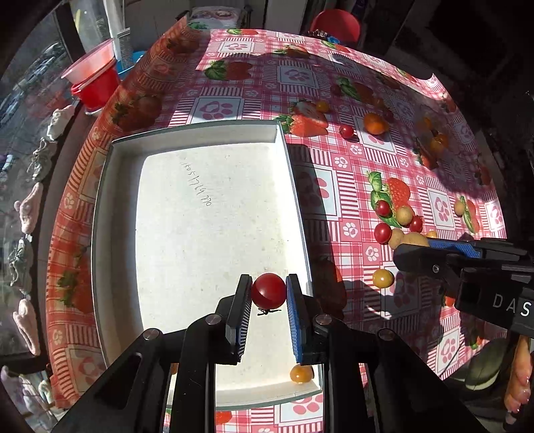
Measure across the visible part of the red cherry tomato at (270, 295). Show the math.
True size ≈ 2.1 cm
Edge pixels: (259, 275), (277, 308)
Size in pixels = √((277 − 259)² + (308 − 275)²) = 38 px
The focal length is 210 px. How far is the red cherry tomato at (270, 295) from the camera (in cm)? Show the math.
Depth = focal length × true size ÷ size in pixels = 210 × 2.1 ÷ 38 = 11.6 cm
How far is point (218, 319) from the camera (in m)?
0.08
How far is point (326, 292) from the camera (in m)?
0.20
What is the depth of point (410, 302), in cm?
21.1
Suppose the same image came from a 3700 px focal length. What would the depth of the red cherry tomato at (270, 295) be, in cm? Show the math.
Depth = focal length × true size ÷ size in pixels = 3700 × 2.1 ÷ 38 = 204.5 cm
